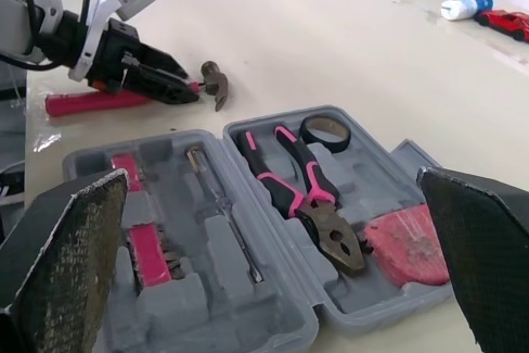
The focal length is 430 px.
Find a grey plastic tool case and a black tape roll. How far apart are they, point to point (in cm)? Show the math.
Grey plastic tool case: at (176, 341), depth ≈ 22.7 cm
Black tape roll: at (315, 124), depth ≈ 37.6 cm
Offset across the image ≈ 16.4 cm
Depth offset = 37.6 - 22.7 = 14.9 cm
Total distance = √(offset across the image² + depth offset²) = √(16.4² + 14.9²) = 22.2 cm
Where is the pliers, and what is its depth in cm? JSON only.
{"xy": [331, 231], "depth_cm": 27.8}
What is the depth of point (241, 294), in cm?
24.4
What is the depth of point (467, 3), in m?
0.62
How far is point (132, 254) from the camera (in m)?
0.26
